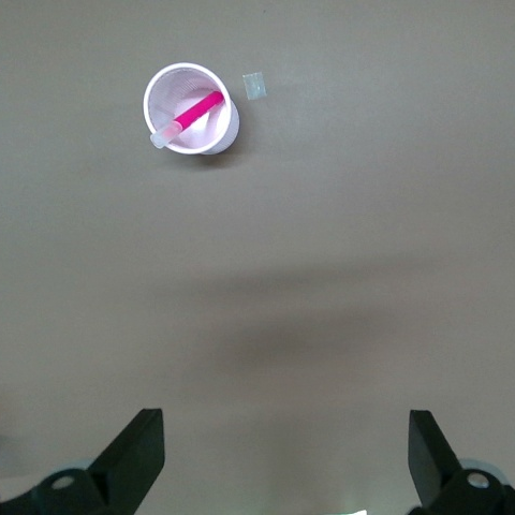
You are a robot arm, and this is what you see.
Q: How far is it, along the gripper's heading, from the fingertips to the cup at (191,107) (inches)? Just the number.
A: 12.6
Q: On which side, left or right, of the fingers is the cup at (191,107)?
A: left
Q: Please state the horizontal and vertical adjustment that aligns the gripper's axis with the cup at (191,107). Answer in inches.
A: 5.1 to the left; 8.2 up
